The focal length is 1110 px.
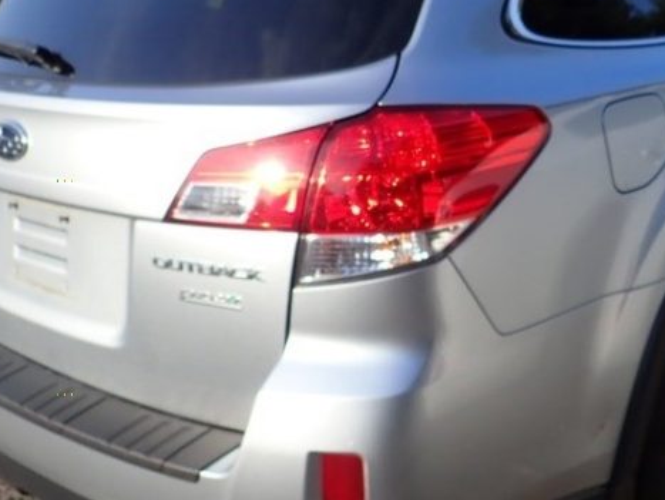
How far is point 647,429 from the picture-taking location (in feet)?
7.51

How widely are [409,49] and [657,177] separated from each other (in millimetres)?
638

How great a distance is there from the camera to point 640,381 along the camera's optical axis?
2.22 metres

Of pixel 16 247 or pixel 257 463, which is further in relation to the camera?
pixel 16 247

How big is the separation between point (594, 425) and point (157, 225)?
922mm

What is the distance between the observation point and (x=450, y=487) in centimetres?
195

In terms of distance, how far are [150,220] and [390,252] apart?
46cm

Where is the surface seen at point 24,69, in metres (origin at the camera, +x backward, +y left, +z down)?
(-2.48, 0.67, -0.40)

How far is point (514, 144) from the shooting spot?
197 cm

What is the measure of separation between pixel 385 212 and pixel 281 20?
47cm

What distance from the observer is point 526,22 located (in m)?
2.13

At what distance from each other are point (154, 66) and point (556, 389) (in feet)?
3.26

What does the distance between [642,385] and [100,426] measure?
107 centimetres

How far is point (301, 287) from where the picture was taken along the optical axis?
190 centimetres

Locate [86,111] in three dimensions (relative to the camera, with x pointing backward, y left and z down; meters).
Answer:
(-2.18, 0.47, -0.27)

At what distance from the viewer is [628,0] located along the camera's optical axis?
7.84ft

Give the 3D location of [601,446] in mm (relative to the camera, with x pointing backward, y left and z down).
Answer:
(-2188, -536, 392)

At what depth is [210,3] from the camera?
2.23 metres

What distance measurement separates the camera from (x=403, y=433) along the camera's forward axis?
187 cm
